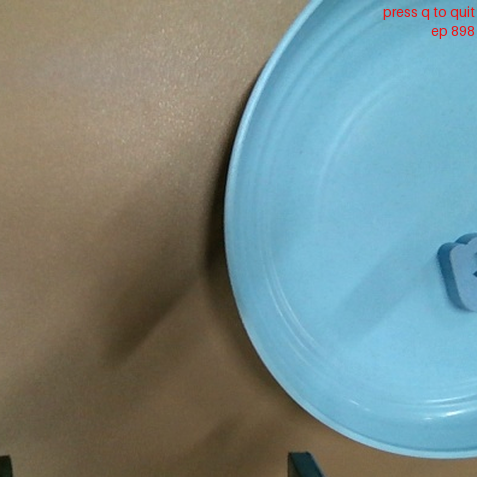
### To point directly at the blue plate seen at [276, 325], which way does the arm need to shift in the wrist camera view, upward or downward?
Head up to aim at the blue plate seen at [276, 325].

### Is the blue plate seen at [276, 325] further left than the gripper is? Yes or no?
no

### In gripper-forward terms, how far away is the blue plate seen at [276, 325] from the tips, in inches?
0.8 inches ahead.

